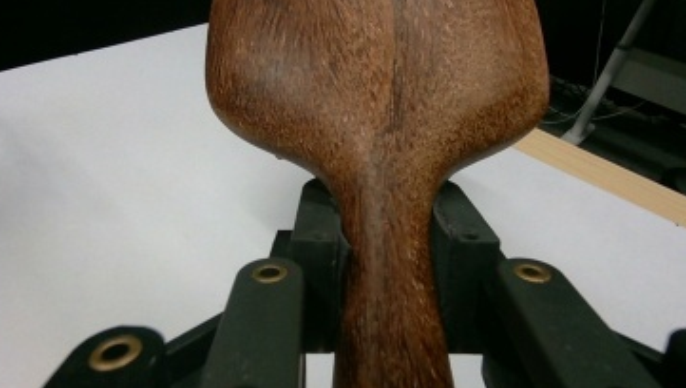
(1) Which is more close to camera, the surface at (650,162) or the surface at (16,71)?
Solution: The surface at (16,71), it seems.
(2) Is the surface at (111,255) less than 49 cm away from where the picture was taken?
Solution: Yes.
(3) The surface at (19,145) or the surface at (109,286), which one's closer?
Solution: Pretty sure it's the surface at (109,286).
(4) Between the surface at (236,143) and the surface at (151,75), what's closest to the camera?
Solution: The surface at (236,143) sits closer.
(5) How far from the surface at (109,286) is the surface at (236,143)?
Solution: About 16.9 cm apart.
